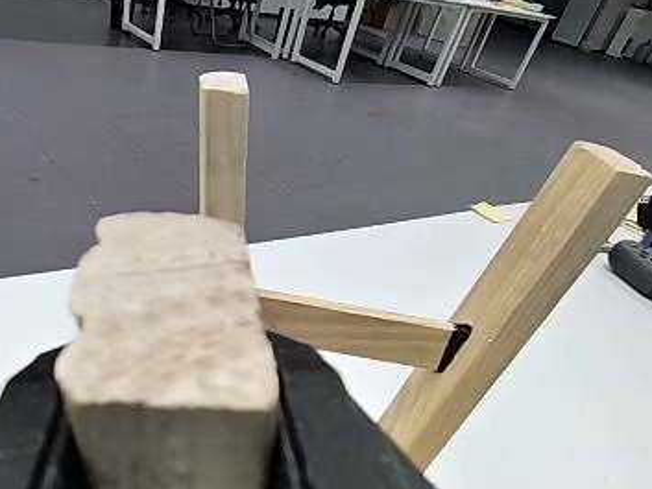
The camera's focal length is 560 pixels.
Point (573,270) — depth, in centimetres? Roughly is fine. 17
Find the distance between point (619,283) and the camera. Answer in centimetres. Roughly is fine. 81
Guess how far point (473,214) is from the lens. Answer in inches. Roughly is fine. 33
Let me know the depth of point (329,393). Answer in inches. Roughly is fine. 3
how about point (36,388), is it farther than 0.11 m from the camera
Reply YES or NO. NO.
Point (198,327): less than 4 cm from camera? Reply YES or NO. NO.
